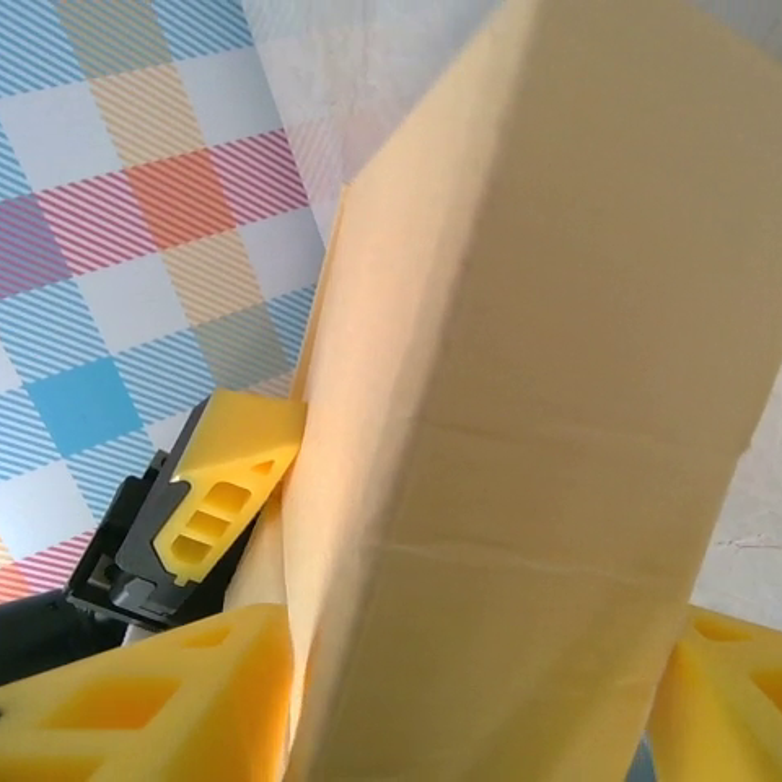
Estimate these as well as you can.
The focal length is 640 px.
Query: What's the depth of the tan box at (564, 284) in this frame? Give it in centimetres.
Result: 5.9 cm
Query: sideways and vertical correction to aim the gripper at the tan box? Give it in centimetres.
Result: 0.9 cm right, 5.5 cm up
